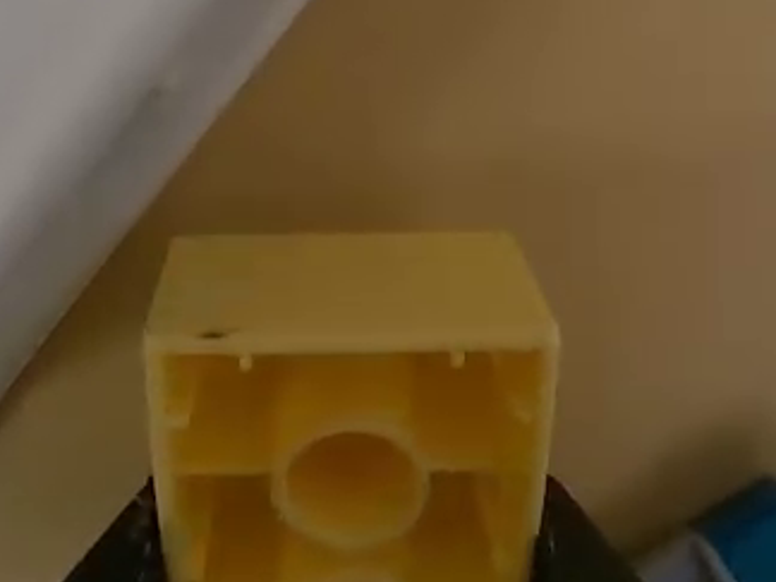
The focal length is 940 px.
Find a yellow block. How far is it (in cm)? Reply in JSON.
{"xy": [353, 300], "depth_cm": 8.1}
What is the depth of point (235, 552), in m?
0.082
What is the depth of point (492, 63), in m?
0.099
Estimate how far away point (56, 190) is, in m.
0.064
